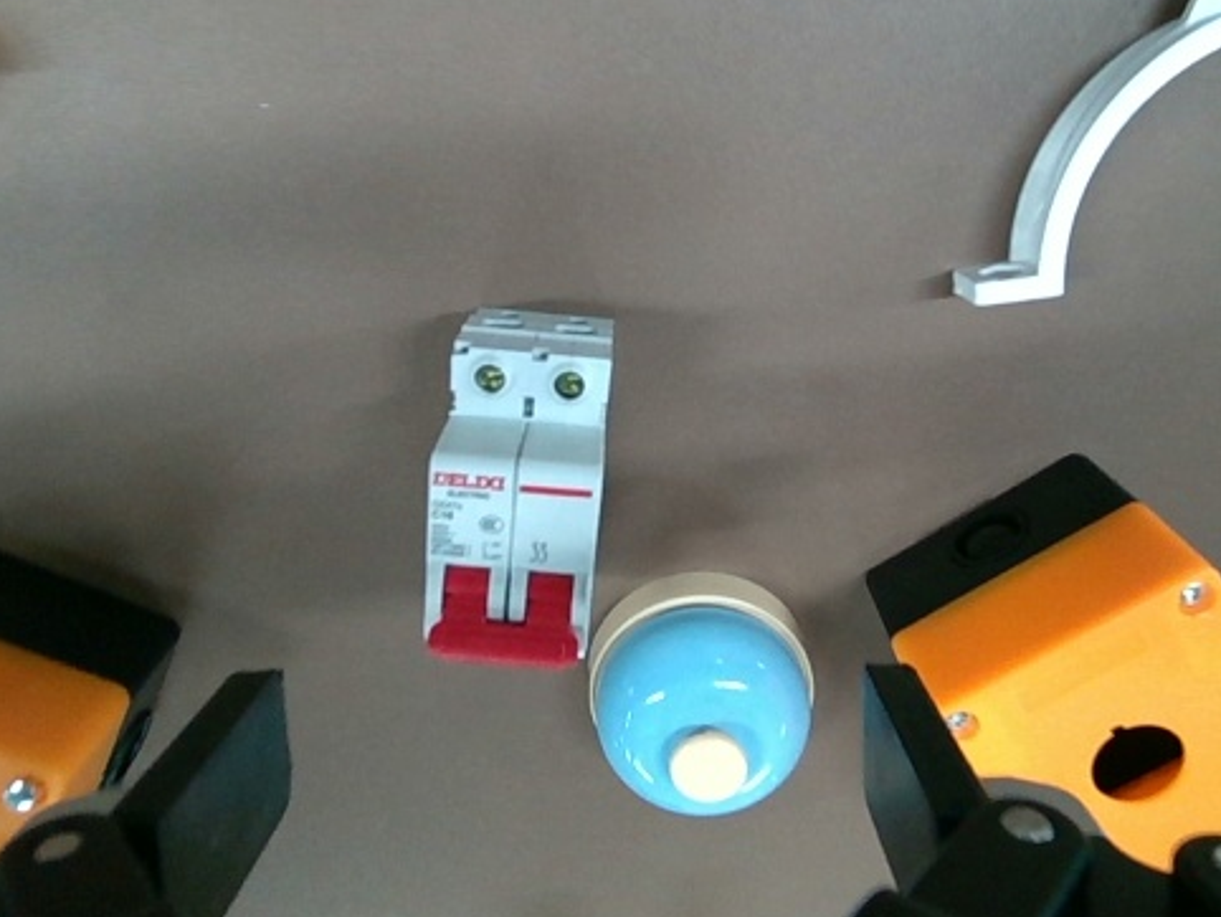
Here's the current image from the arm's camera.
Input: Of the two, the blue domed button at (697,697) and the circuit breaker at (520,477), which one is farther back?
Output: the blue domed button
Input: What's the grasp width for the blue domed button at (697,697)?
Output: 2.4 inches
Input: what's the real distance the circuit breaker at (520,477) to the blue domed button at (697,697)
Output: 3.5 inches
